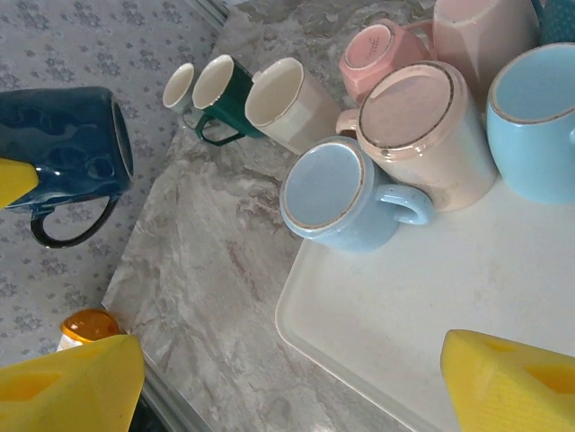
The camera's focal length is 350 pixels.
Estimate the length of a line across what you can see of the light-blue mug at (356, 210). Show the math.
True size: about 11.9 cm
Edge pixels: (296, 164), (391, 237)
Size in pixels = sqrt((391 - 296)^2 + (237 - 164)^2) = 120 px
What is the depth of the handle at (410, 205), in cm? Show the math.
True size: about 4.9 cm
Edge pixels: (379, 200), (434, 209)
Size in pixels = sqrt((434 - 379)^2 + (209 - 200)^2) = 56 px
Depth = focal length * true size / size in pixels = 350 * 4.9 / 56 = 30.6 cm
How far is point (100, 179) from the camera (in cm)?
25.1
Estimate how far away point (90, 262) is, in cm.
73.2
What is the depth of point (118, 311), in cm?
66.4
